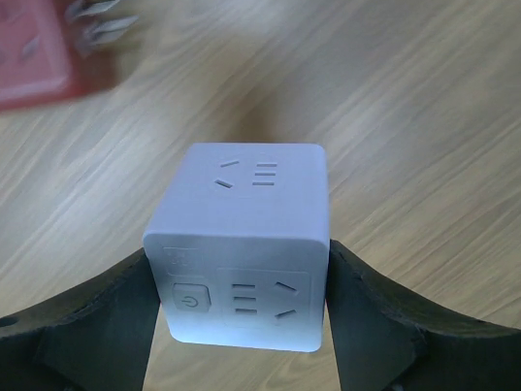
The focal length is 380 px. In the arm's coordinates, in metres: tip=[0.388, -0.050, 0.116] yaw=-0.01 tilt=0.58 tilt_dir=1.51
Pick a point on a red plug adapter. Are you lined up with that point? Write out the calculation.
Red plug adapter: at (14, 39)
Spot straight below the gripper: (243, 251)
Gap right in the image ≈ -0.086 m
Gap up in the image ≈ 0.080 m
Image right, in the arm's axes = (cos(yaw), sin(yaw)) = (cos(-0.01), sin(-0.01)) = (1.000, -0.010)
Image up, in the arm's axes = (-sin(yaw), cos(yaw)) = (0.010, 1.000)
Move = gap right × image right + gap up × image up = -0.086 × (1.000, -0.010) + 0.080 × (0.010, 1.000) = (-0.085, 0.081) m
Target = tip + move = (0.388, -0.050) + (-0.085, 0.081) = (0.303, 0.031) m
Length of the move = √((-0.085)² + 0.081²) = 0.117 m
Lined up (within 0.02 m)? 0.117 ≥ 0.02, so no
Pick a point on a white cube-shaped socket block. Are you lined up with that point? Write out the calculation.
White cube-shaped socket block: at (245, 248)
Spot straight below the gripper: (243, 251)
Gap right in the image ≈ 0.001 m
Gap up in the image ≈ 0.015 m
Image right, in the arm's axes = (cos(yaw), sin(yaw)) = (cos(-0.01), sin(-0.01)) = (1.000, -0.010)
Image up, in the arm's axes = (-sin(yaw), cos(yaw)) = (0.010, 1.000)
Move = gap right × image right + gap up × image up = 0.001 × (1.000, -0.010) + 0.015 × (0.010, 1.000) = (0.001, 0.015) m
Target = tip + move = (0.388, -0.050) + (0.001, 0.015) = (0.389, -0.035) m
Length of the move = √(0.001² + 0.015²) = 0.015 m
Lined up (within 0.02 m)? 0.015 < 0.02, so yes
